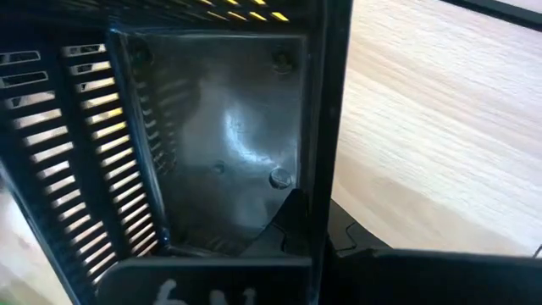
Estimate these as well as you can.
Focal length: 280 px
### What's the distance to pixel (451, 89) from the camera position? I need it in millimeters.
185 millimeters

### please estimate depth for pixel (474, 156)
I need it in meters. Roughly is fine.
0.18 meters

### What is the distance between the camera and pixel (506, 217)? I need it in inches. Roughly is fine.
7 inches

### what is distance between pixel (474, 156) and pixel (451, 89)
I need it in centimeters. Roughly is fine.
5 centimeters

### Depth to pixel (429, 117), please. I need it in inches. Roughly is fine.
7 inches

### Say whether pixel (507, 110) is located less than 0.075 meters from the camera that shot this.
no

